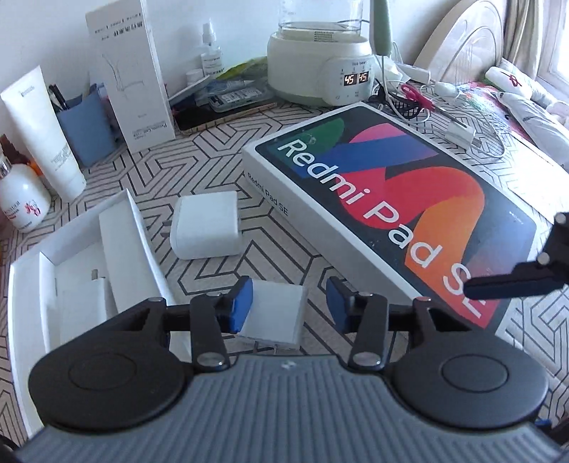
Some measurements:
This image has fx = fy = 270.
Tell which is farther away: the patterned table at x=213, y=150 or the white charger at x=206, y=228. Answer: the patterned table
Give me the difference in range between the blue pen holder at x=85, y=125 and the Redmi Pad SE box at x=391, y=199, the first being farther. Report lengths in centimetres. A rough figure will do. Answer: 8 cm
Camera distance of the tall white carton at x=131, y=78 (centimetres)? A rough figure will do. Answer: 25 cm
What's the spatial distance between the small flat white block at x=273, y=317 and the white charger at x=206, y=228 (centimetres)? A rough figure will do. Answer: 8 cm
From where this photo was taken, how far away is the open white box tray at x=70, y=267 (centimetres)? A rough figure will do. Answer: 20 cm
